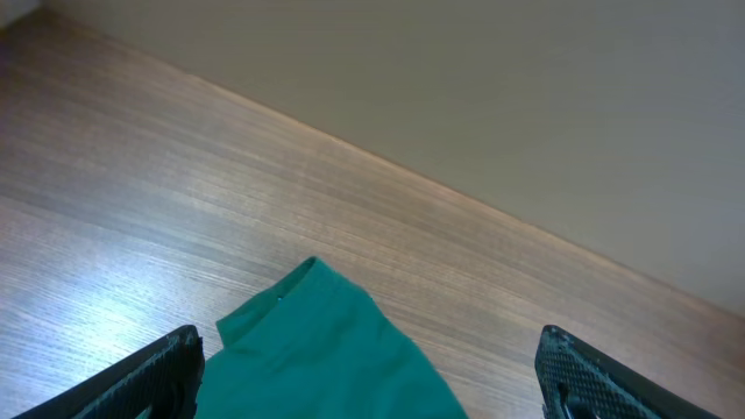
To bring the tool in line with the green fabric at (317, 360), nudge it left.
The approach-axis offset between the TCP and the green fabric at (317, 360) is 8.8 inches.
